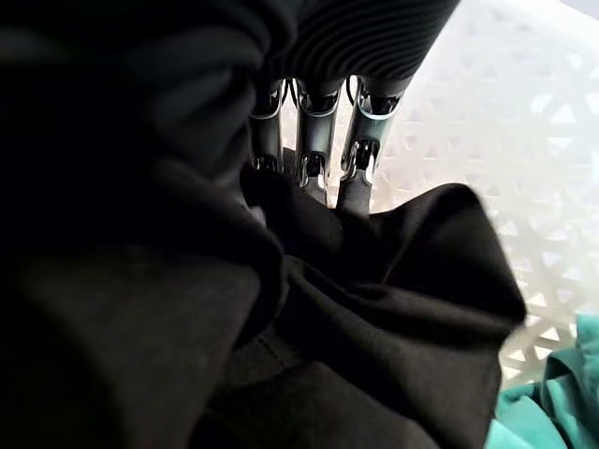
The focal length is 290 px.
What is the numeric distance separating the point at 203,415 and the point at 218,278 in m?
0.025

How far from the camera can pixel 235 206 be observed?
0.226 feet

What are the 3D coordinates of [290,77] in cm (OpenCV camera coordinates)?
(0.1, -4.9, 9.1)

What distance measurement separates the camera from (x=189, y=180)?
60 millimetres

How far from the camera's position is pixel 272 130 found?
0.423ft

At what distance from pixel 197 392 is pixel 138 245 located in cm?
2.9

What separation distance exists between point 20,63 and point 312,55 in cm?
6.3

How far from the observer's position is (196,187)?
0.061 m

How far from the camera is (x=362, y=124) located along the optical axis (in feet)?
0.371

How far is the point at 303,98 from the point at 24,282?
109 mm

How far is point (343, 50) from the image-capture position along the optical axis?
7.9 centimetres

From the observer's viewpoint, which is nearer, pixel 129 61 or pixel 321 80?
pixel 129 61

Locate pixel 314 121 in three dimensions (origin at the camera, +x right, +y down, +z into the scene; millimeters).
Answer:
(11, -48, 123)

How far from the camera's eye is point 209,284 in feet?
0.191

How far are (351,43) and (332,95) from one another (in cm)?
4.1

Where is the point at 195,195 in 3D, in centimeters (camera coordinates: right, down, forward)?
(-1.9, -0.9, 6.1)

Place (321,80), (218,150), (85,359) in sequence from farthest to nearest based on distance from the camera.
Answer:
1. (321,80)
2. (218,150)
3. (85,359)

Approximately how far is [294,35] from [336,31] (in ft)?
0.037

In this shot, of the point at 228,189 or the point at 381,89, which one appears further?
the point at 381,89

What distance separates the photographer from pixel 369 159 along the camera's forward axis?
12.0 centimetres

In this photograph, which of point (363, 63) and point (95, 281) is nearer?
point (95, 281)

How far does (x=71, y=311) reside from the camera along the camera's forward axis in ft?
0.151

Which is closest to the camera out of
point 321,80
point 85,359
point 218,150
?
point 85,359
